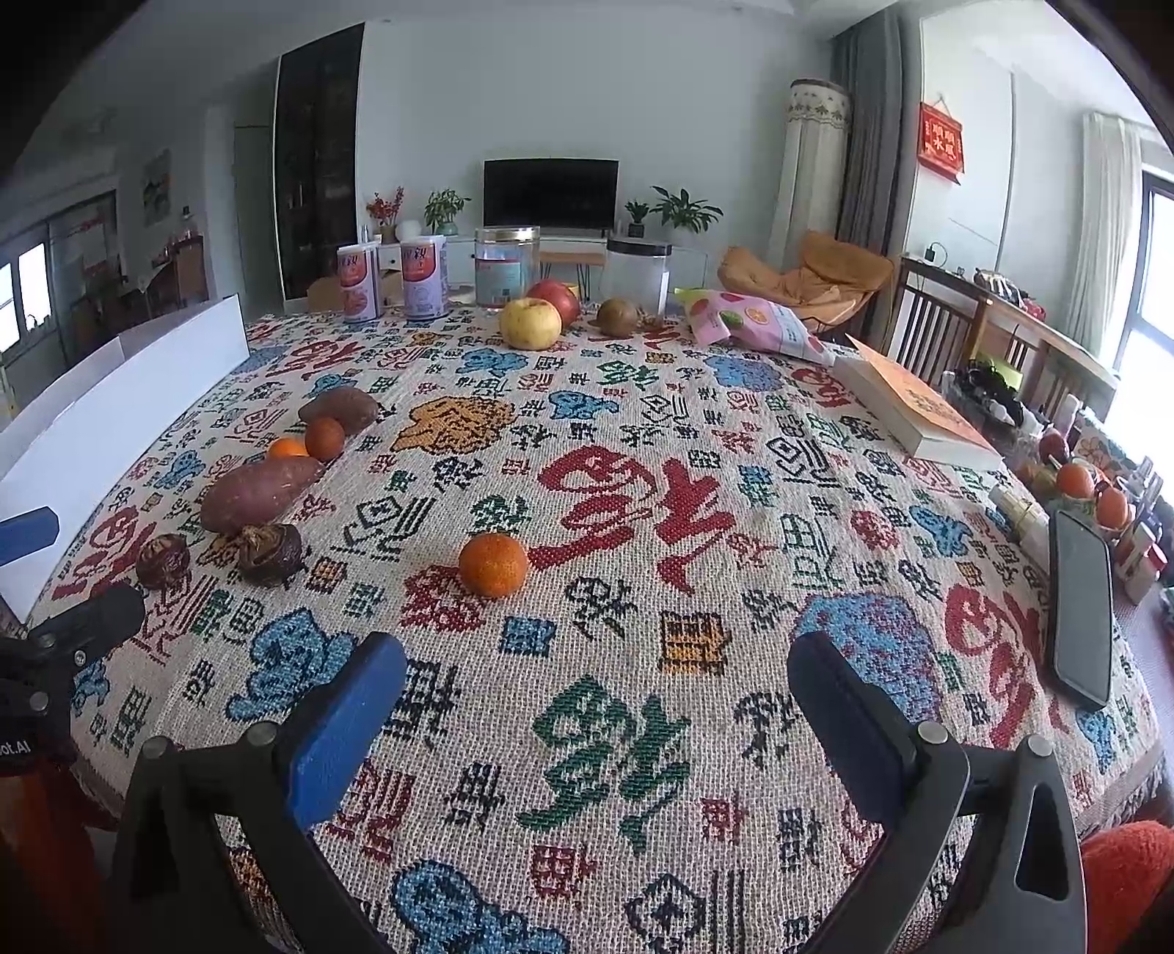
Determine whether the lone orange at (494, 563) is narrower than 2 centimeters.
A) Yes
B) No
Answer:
B
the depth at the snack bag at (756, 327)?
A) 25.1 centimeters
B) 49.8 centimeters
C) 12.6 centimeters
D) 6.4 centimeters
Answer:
B
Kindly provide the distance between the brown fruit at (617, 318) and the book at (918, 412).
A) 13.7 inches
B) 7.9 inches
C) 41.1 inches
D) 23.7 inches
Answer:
A
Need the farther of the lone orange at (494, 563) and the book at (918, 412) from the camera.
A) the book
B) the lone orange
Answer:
A
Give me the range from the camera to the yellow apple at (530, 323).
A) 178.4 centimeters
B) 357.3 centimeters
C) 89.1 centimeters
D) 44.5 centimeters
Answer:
D
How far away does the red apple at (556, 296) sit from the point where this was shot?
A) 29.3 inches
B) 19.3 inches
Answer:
B
